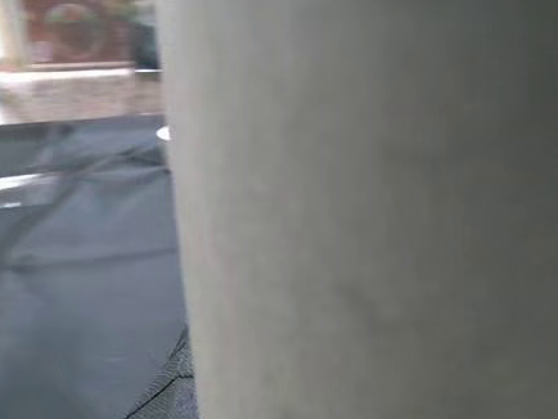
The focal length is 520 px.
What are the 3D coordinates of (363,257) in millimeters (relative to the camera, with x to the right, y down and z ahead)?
(8, 4, 46)

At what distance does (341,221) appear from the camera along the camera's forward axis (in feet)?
0.152

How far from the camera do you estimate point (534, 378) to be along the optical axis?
0.048m

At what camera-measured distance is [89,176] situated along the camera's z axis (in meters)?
0.467

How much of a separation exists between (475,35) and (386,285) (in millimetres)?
23

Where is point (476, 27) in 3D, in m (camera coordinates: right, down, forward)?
(0.017, -0.015, 0.044)

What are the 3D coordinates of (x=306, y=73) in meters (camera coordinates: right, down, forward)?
(0.002, -0.012, 0.045)

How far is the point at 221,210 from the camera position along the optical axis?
0.163 ft

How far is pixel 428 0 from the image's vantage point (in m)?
0.043

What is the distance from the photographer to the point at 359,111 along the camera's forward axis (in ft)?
0.144

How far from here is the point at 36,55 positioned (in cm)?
99.3

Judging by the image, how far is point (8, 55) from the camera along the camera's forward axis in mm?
976

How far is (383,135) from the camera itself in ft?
0.144
